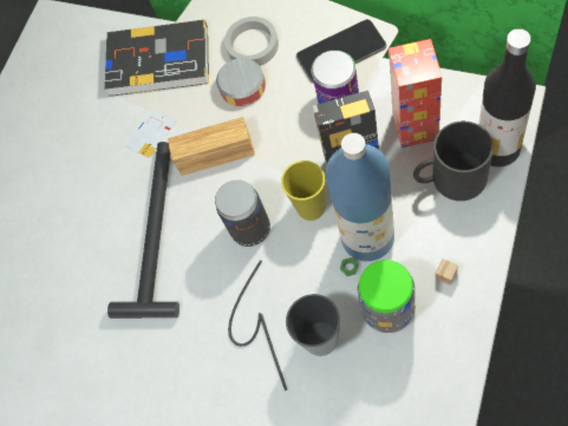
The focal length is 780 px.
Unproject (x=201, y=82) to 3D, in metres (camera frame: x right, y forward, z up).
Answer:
(-0.150, 1.441, 0.239)

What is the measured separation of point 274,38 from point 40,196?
0.502m

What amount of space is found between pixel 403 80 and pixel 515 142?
0.214m

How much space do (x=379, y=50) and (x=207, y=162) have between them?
373 millimetres

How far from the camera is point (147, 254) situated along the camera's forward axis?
129.4 cm

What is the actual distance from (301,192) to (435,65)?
306 mm

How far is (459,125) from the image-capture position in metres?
1.223

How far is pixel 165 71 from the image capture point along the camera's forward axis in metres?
1.441

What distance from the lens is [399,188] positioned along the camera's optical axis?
1.299 meters

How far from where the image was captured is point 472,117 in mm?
1332

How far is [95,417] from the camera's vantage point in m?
1.222

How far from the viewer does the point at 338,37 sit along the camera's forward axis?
1.434m

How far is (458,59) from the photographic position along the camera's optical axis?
187.4cm

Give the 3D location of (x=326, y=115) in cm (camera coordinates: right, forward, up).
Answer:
(6.4, 117.2, 14.7)
